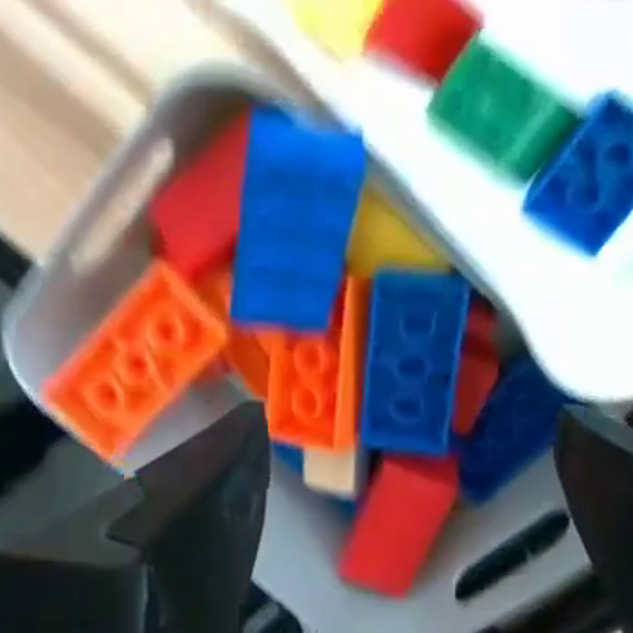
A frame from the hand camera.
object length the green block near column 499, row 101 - 4.7 centimetres.
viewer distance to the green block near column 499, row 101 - 20.4 centimetres.
